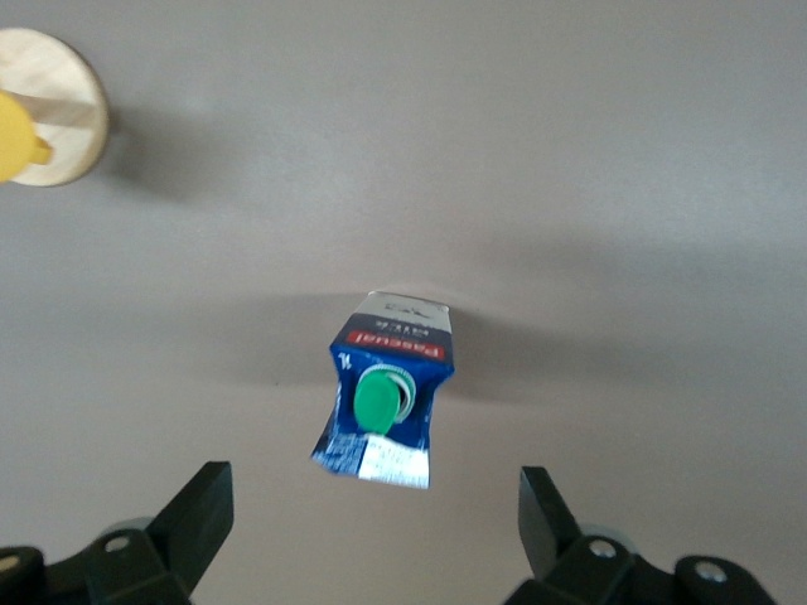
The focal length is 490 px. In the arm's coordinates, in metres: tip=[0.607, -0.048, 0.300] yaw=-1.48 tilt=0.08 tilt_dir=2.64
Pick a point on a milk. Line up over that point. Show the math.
Milk: pixel (385, 390)
Where the gripper would land: (395, 400)
Offset right in the image ≈ -0.006 m
Offset up in the image ≈ 0.005 m
Image right, in the arm's axes = (cos(yaw), sin(yaw)) = (cos(-1.48), sin(-1.48)) = (0.091, -0.996)
Image up, in the arm's axes = (-sin(yaw), cos(yaw)) = (0.996, 0.091)
Move = offset right × image right + offset up × image up = -0.006 × (0.091, -0.996) + 0.005 × (0.996, 0.091) = (0.004, 0.006) m
Target = tip + move = (0.607, -0.048) + (0.004, 0.006) = (0.611, -0.042) m
Length of the move = √(0.004² + 0.006²) = 0.007 m
Lined up before moving (within 0.02 m)? 0.007 < 0.02, so yes
